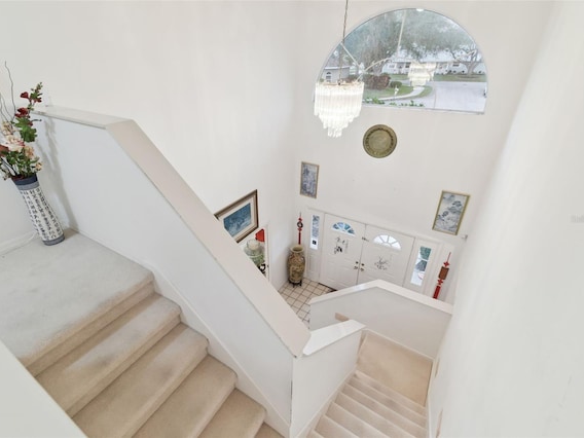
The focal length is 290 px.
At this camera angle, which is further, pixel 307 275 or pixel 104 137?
pixel 307 275

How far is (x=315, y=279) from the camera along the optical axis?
654cm

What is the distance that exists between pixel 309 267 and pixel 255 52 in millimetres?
4347

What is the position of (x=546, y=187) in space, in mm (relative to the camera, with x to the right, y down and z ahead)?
(1244, -154, 1482)

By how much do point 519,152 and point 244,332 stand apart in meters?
2.61

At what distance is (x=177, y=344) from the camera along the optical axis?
5.82ft

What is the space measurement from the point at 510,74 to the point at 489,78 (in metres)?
0.21

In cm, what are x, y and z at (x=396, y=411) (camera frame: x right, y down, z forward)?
(108, 201, 307)

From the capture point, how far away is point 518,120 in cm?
313

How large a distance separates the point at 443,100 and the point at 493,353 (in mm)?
3738

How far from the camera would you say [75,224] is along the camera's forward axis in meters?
2.18

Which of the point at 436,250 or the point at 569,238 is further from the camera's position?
the point at 436,250

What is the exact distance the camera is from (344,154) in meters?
5.12

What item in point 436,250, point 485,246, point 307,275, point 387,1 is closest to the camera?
point 485,246

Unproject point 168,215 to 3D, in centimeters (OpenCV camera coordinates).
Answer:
(-63, -2, 144)

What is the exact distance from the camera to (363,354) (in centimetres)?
408

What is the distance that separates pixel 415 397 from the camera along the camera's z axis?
3.52m

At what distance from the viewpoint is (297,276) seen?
6251 mm

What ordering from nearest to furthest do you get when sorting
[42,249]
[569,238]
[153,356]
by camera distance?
[569,238] → [153,356] → [42,249]

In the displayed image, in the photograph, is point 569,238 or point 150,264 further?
point 150,264

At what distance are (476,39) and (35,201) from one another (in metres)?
4.95

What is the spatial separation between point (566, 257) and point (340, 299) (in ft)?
11.0

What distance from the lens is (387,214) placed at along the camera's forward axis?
5.15 metres
